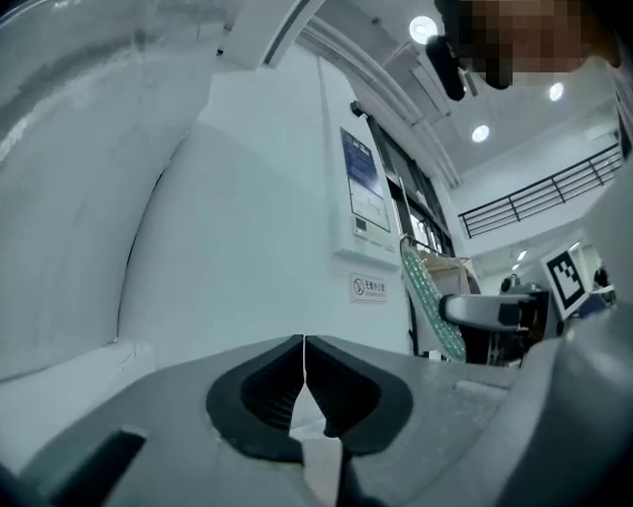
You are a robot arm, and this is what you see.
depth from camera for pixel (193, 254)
The camera is 32.8 centimeters from pixel (193, 254).
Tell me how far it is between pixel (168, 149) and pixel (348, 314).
Close to 69.6 centimeters.
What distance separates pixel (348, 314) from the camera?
It's 57.3 centimeters away.
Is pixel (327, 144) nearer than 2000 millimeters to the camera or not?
Yep
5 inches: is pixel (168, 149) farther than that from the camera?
Yep
